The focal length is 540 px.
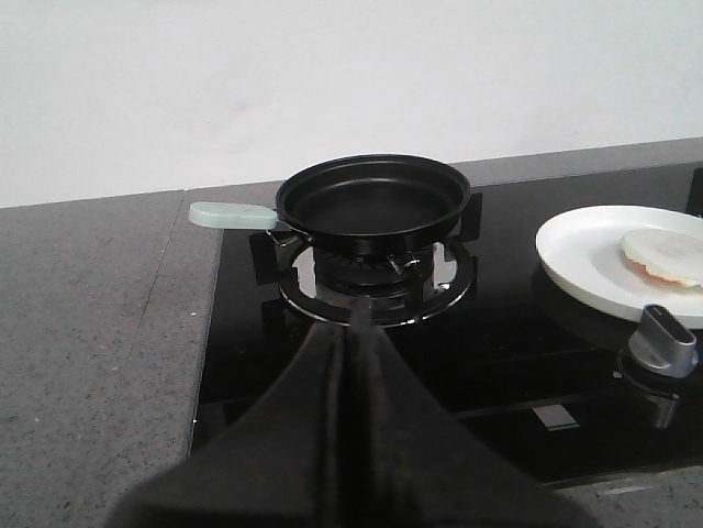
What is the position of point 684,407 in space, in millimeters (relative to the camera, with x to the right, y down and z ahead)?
(212, 107, 345)

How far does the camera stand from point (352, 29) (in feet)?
2.172

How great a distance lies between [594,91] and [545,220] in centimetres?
27.0

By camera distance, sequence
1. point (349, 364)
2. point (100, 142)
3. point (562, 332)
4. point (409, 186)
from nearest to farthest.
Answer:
point (349, 364) < point (562, 332) < point (409, 186) < point (100, 142)

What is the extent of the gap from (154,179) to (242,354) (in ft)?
1.270

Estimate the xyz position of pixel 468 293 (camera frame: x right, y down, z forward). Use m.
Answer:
(0.102, 0.047, 0.473)

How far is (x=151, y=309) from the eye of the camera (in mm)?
482

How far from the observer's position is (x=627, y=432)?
331mm

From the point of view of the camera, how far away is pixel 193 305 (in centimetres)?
48.4

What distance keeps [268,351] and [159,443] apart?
0.101m

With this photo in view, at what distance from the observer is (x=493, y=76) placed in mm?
715

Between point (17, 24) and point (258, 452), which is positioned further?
point (17, 24)

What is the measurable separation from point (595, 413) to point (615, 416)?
1.1 centimetres

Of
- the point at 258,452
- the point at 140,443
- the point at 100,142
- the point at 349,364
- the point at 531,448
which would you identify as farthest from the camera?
the point at 100,142

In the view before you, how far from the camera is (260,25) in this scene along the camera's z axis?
645 mm

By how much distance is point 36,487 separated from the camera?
0.322 m

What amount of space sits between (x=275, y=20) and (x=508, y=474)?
658 mm

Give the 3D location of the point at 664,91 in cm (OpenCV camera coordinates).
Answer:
(43.8, -20.7, 76.3)

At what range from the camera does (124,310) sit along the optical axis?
48.3 cm

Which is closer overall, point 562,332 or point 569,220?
point 562,332

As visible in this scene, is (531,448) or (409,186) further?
(409,186)

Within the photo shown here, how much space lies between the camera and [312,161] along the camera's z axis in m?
0.735

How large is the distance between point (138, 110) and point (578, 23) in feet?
1.862
